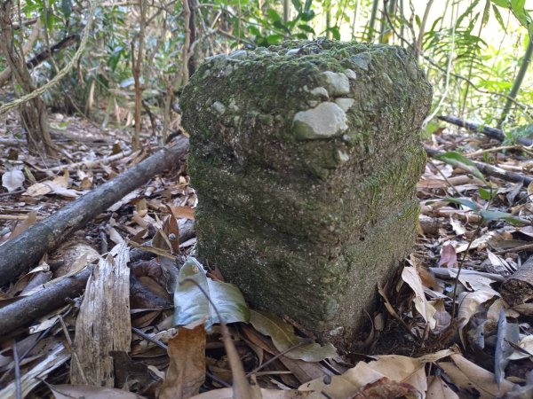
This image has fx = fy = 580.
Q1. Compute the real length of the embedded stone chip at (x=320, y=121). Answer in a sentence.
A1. I'd put the embedded stone chip at (x=320, y=121) at 0.047 m.

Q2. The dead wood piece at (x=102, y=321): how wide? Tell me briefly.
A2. The dead wood piece at (x=102, y=321): about 0.054 m.

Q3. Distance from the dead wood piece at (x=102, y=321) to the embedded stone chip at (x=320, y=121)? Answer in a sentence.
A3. They're about 0.290 m apart.

